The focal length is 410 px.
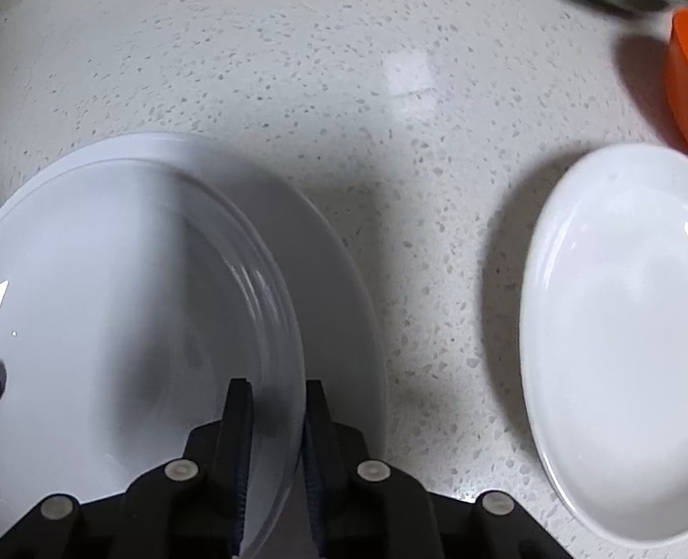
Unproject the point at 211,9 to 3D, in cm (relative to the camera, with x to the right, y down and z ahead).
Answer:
(-7.3, -16.5, 20.1)

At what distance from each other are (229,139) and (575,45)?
0.648 ft

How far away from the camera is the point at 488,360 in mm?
146

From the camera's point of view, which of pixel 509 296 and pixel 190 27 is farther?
pixel 190 27

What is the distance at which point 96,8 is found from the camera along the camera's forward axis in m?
0.218

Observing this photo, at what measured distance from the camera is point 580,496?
0.382ft

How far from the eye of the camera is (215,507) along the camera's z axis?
0.066m

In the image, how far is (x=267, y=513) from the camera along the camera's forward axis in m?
0.098

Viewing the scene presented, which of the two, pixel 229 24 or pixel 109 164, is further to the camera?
pixel 229 24

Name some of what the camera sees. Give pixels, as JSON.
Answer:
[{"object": "white oval dish", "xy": [652, 340]}]

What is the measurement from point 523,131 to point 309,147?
98 millimetres

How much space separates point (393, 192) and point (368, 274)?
36 mm

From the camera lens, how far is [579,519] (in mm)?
106

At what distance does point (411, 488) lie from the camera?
0.235 ft

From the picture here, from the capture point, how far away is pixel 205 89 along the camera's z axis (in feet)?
0.604

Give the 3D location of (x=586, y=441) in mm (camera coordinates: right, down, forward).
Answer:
(97, 61, 130)

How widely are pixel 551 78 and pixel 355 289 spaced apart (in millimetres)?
150

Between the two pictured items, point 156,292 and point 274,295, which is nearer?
point 274,295
